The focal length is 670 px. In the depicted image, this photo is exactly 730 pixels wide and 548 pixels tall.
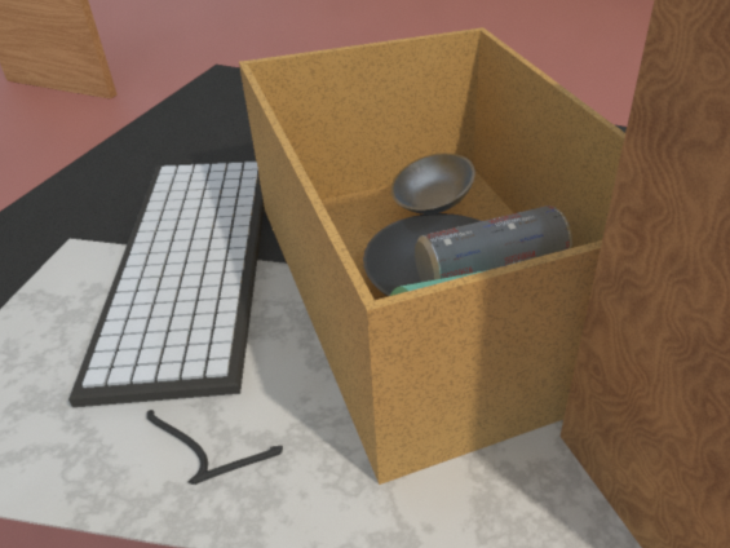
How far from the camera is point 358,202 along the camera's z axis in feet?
2.513

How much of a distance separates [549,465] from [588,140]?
275 mm

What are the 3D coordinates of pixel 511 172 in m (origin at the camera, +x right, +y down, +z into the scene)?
(0.159, -0.110, 0.718)

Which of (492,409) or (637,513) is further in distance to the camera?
(492,409)

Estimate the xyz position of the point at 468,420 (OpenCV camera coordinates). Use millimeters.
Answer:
(74, 105, 473)

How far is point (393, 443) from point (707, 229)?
0.828 feet

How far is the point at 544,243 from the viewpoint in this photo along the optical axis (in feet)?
1.882

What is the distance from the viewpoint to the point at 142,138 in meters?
0.915

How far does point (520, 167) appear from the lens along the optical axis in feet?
2.282

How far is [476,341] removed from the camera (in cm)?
42.3

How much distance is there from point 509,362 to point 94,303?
0.409 meters

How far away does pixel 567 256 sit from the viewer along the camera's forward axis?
404 mm

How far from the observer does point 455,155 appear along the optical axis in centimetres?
70.5

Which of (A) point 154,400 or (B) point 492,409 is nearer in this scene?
(B) point 492,409

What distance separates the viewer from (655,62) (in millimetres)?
308

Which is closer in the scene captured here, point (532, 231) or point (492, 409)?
point (492, 409)

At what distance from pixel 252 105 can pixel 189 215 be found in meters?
0.156
